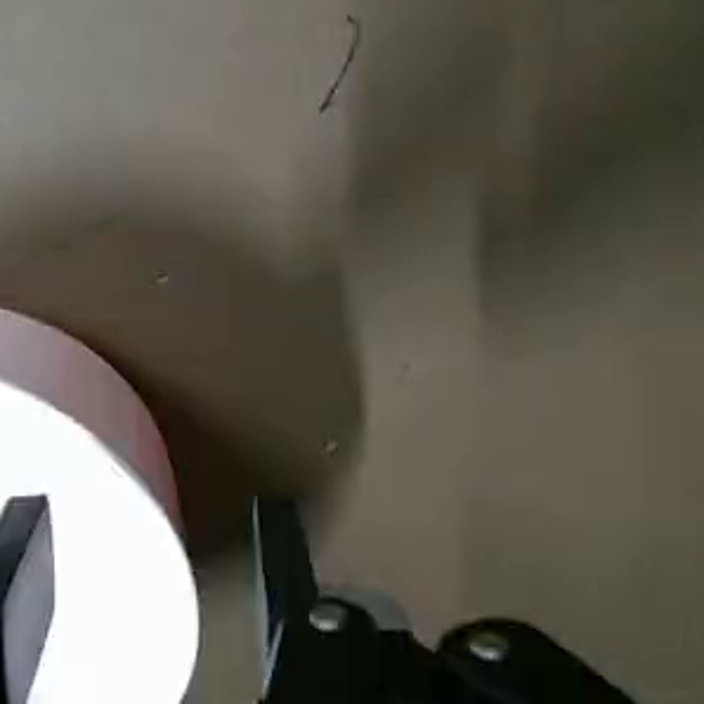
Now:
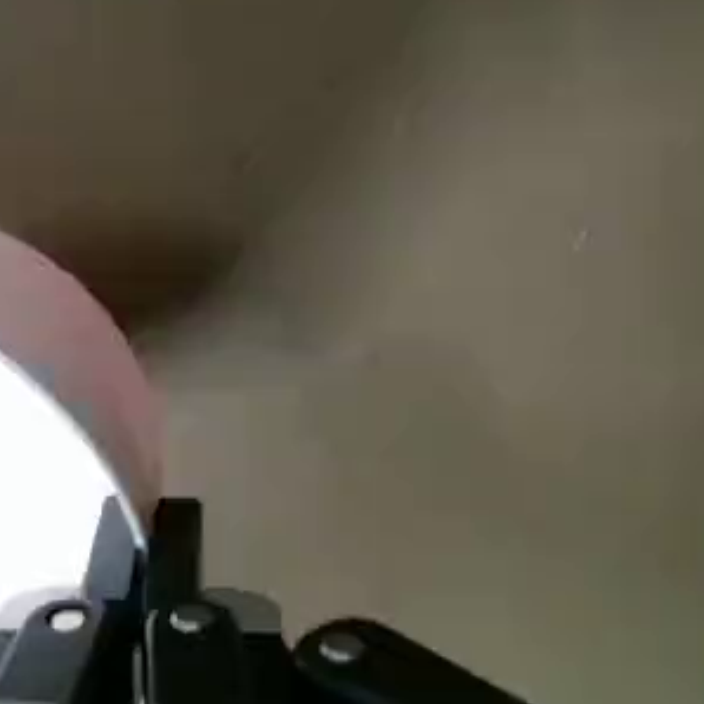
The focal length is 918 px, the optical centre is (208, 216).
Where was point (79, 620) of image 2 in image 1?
on the gripper
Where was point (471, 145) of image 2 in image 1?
[237, 318]
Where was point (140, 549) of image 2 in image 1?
on the gripper
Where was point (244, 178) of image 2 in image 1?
[10, 289]
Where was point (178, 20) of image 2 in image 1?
out of view
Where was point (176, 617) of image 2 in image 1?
on the gripper
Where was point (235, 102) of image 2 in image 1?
[13, 215]
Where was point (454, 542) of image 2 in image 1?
out of view
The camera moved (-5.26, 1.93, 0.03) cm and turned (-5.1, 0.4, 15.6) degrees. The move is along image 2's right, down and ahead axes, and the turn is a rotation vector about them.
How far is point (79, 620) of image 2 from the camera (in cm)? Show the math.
Same point in image 1: it moves with the camera, so can't triangulate
Estimated depth ≈ 10.8 cm
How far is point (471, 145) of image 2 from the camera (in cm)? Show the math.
Same point in image 1: (237, 318)
Lens distortion: small
Without the rotation = (237, 318) rotated by (5.1, -0.4, -15.6) degrees = (246, 226)
Parallax in x = 246 - 471 = -225 px
Pixels from centre = 246 - 208 = 38 px
Depth = (focal length × move right - pixels from centre × move ahead) / parallax = (918 × (-5.26) - 38 × 0.03) / (-225) = (-4828.68 - 1.14) / (-225) = -4829.82 / (-225) = 21.5 cm
